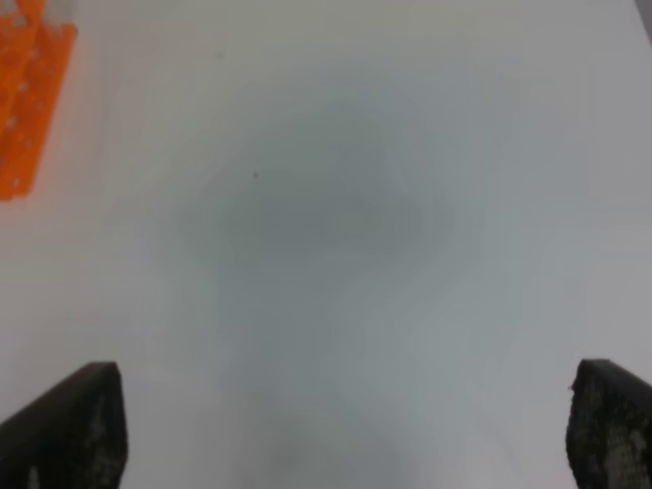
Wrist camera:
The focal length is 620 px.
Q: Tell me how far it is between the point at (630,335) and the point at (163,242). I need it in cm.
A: 29.5
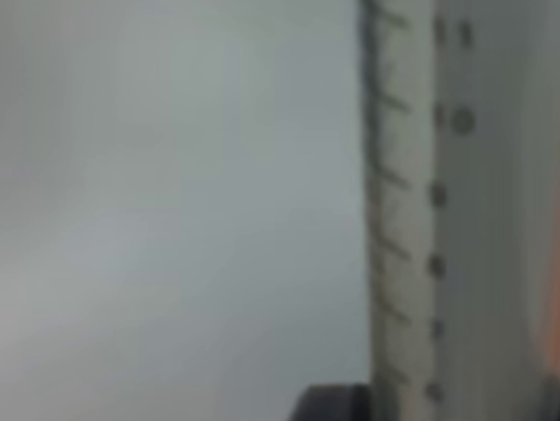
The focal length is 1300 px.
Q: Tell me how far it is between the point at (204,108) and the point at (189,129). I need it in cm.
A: 1.0
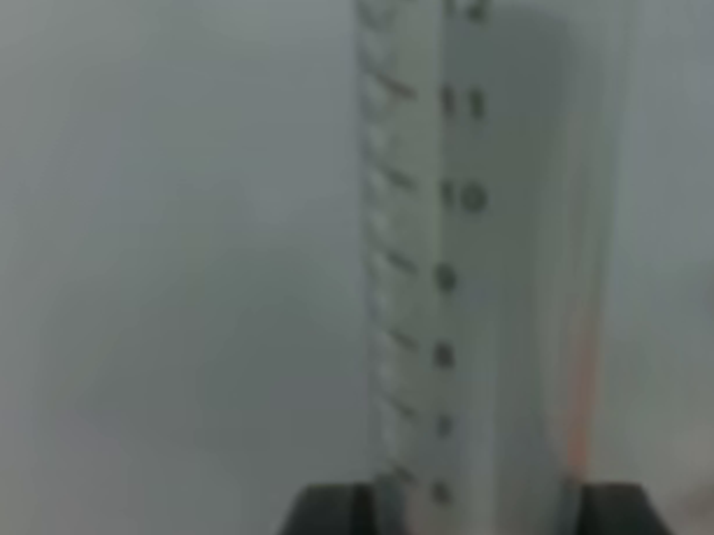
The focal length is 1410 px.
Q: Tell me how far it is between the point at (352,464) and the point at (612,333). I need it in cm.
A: 7.2
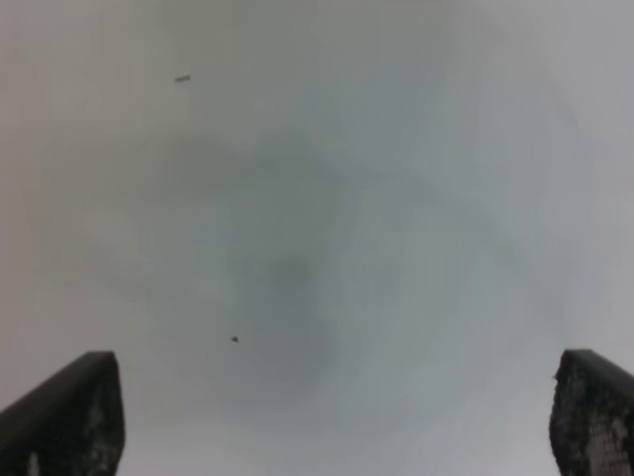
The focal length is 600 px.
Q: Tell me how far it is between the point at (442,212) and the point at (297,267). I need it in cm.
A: 6.7
